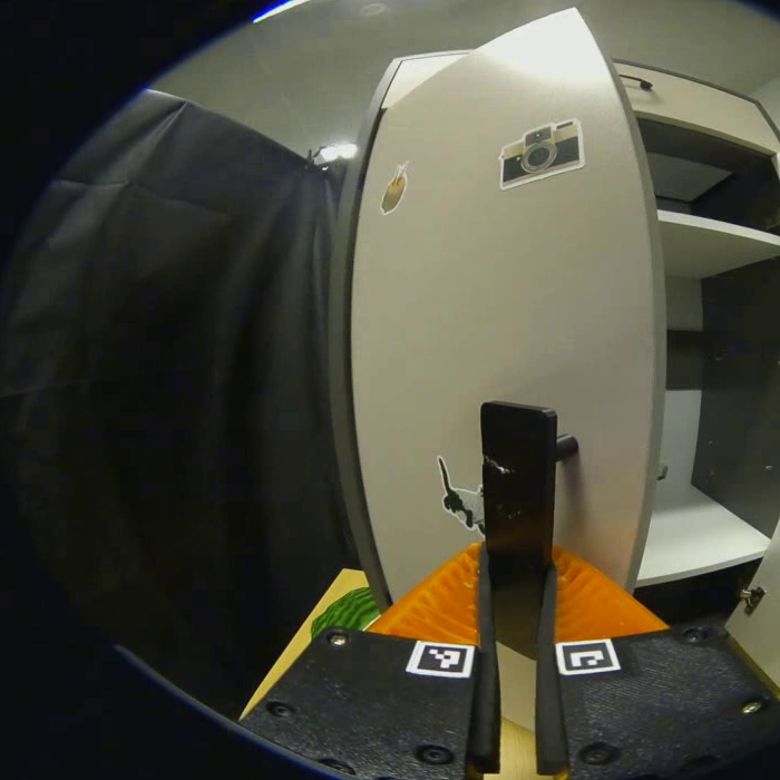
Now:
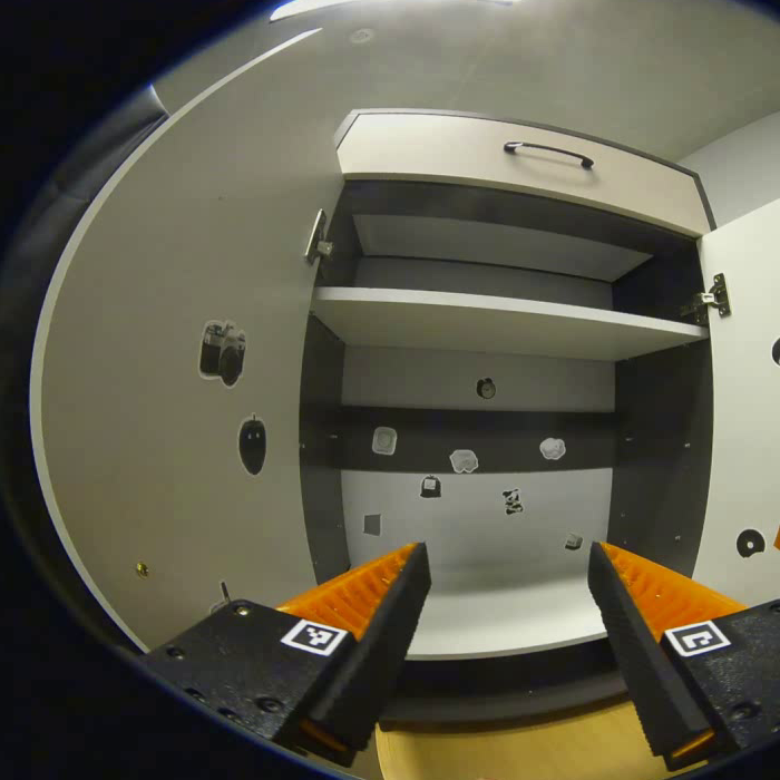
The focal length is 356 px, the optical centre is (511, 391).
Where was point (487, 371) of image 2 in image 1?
hidden
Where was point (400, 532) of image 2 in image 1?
hidden
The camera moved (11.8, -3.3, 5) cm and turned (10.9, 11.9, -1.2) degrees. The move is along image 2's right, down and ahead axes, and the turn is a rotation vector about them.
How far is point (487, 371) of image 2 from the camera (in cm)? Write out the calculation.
Match in image 1: hidden, so can't triangulate
Estimated depth ≈ 61.6 cm
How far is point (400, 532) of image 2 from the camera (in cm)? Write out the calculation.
Match in image 1: hidden, so can't triangulate
Estimated depth ≈ 57.2 cm
